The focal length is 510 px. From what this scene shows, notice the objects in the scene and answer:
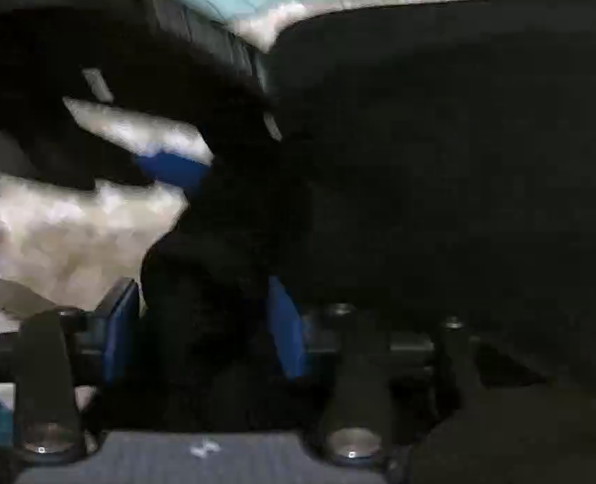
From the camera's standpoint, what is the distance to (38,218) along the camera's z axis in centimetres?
27.1

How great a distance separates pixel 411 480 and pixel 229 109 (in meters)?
0.108

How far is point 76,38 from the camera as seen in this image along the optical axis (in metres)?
0.106

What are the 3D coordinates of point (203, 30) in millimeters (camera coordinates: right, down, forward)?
(-21, -50, 114)

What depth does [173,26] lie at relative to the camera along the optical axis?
108 millimetres

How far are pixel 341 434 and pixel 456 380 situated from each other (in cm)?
2.4

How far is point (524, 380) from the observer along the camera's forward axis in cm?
8.1

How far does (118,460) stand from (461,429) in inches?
1.68

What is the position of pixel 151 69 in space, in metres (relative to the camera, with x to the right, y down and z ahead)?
(-0.036, -0.042, 0.119)

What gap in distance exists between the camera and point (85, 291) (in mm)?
232

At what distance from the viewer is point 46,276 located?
24.3 centimetres

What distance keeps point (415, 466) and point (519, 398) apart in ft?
0.071

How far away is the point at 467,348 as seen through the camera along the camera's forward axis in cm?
8.7

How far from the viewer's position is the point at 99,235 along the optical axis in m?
0.254

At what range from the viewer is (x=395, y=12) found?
0.639ft

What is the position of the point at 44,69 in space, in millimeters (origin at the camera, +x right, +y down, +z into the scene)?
(-65, -44, 117)

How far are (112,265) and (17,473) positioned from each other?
19.8 cm
